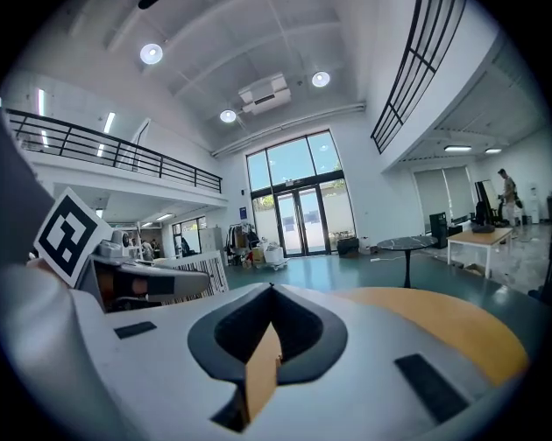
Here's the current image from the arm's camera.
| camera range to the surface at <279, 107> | 4.04 meters |
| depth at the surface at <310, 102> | 3.80 meters |
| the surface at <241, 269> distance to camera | 4.05 meters |
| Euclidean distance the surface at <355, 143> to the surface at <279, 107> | 3.01 meters |
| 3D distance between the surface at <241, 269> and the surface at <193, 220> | 4.09 meters |
